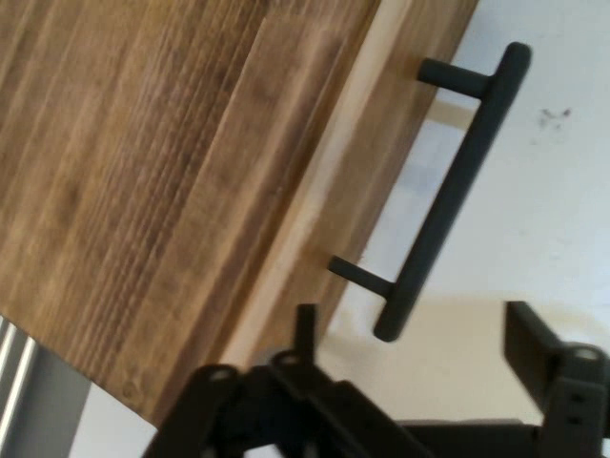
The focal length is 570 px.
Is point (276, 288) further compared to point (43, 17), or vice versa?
point (43, 17)

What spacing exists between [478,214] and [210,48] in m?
0.199

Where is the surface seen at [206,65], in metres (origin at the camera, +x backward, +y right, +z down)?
(-0.308, -0.053, -0.087)

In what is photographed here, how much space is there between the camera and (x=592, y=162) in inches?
14.01

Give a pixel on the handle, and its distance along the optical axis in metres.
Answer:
(448,200), 0.318 metres

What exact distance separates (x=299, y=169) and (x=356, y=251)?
105 millimetres

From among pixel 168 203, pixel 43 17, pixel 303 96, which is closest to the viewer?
pixel 303 96

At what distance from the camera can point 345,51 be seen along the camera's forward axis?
11.08 inches

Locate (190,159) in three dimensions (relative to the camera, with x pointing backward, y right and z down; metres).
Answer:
(-0.306, -0.061, -0.036)

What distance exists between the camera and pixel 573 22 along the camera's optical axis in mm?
368

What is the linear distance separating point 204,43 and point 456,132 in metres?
0.178

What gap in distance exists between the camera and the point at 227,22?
1.001 ft

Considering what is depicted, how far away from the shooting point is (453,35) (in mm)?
360

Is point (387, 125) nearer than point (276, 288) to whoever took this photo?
No

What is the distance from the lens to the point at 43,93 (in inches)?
13.89

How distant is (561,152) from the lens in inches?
14.30

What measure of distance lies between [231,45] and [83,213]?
5.00 inches

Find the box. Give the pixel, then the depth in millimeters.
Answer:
[144,172], 317 millimeters

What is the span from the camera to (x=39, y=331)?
0.336 meters
